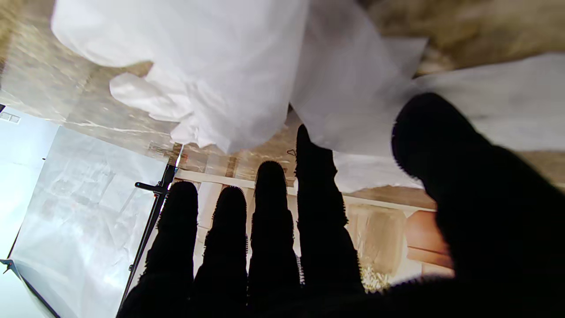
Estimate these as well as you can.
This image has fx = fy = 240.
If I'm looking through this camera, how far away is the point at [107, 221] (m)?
1.285
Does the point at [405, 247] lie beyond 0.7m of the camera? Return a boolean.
False
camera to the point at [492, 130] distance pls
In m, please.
0.105
